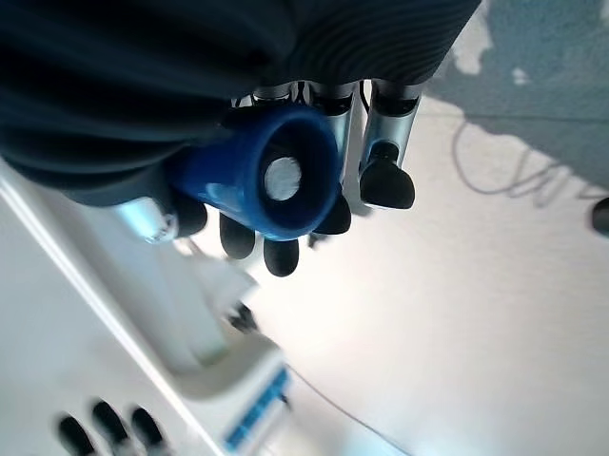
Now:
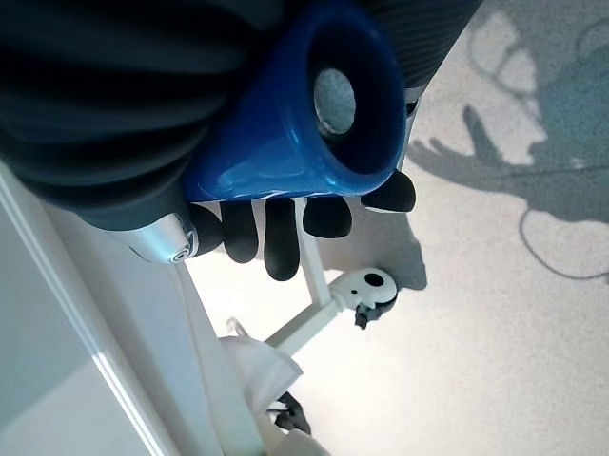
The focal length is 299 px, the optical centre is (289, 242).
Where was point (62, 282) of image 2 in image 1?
[24, 199]
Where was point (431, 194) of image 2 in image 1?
hidden
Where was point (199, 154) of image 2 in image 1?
on the gripper
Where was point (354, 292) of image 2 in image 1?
hidden
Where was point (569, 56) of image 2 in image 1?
out of view
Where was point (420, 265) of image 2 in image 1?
hidden
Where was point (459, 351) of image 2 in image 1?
[392, 267]
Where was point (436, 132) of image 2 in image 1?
hidden
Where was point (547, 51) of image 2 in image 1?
out of view
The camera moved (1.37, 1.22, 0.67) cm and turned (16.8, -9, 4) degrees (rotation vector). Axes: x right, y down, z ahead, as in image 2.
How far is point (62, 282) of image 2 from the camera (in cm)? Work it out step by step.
Same point in image 1: (24, 199)
Lens distortion: small
Corrected for the turn = (24, 199) rotated by (-16.8, 9, -4) degrees = (97, 303)
Disparity in x = 97 - 62 = 35 px
Pixels from centre = 97 - 289 = -192 px
Depth = (focal length * move right - pixels from centre * move ahead) / disparity = (299 * 1.37 - (-192) * 0.67) / 35 = (409.63 - (-128.64)) / 35 = 538.27 / 35 = 15.4 cm
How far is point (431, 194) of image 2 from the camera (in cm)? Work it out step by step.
Same point in image 1: hidden, so can't triangulate
Depth by eye: about 48.3 cm
